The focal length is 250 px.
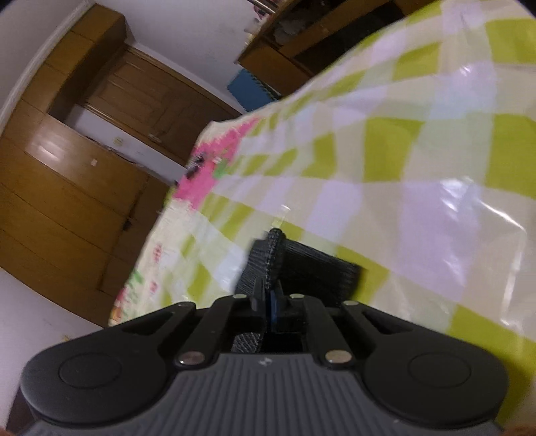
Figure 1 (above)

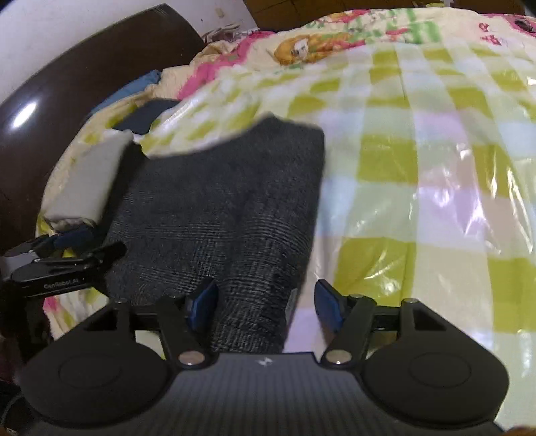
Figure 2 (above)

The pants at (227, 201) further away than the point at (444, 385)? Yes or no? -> yes
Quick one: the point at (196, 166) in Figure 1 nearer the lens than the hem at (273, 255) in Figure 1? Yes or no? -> no
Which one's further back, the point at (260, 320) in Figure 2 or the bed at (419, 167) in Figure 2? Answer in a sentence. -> For the point at (260, 320) in Figure 2 versus the bed at (419, 167) in Figure 2, the deeper object is the bed at (419, 167) in Figure 2.
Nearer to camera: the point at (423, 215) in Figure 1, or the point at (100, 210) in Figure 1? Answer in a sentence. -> Comparing the point at (423, 215) in Figure 1 and the point at (100, 210) in Figure 1, the smaller distance from the camera belongs to the point at (423, 215) in Figure 1.
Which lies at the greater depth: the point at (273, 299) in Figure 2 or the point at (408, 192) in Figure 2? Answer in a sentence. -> Of the point at (273, 299) in Figure 2 and the point at (408, 192) in Figure 2, the one with the larger depth is the point at (408, 192) in Figure 2.
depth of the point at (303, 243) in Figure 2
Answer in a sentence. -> The camera is separated from the point at (303, 243) in Figure 2 by 16.4 centimeters.
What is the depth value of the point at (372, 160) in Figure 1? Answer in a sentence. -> The point at (372, 160) in Figure 1 is at a depth of 17.6 centimeters.
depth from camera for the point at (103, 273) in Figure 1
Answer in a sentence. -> Relative to the camera, the point at (103, 273) in Figure 1 sits at a depth of 202.0 centimeters.
